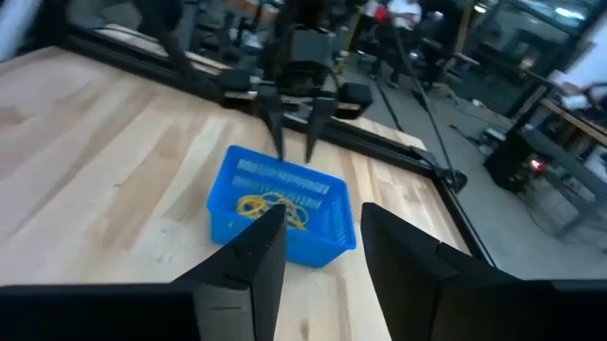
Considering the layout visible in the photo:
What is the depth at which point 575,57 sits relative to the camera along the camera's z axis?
3.418 m

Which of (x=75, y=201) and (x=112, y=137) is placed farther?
(x=112, y=137)

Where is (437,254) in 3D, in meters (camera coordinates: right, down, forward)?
(0.030, 0.019, 0.068)

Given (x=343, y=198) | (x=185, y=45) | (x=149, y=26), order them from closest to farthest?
(x=343, y=198) → (x=149, y=26) → (x=185, y=45)

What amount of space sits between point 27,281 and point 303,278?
0.233m

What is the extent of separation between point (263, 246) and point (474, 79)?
4.950 m

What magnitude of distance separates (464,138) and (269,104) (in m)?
3.973

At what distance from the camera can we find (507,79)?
4098 millimetres

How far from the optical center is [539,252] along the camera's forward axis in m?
2.272

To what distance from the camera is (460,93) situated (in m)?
4.341

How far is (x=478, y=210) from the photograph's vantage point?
242.0 centimetres

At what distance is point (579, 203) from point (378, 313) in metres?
3.352

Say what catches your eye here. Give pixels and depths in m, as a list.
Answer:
- blue tray (311, 248): 0.312 m

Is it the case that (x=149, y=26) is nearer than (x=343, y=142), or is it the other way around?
(x=149, y=26)

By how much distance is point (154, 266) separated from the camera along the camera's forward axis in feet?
0.911

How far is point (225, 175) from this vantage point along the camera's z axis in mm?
353

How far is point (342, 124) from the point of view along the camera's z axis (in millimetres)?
640

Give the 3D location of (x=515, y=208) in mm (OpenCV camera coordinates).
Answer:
(1903, 355, 2727)
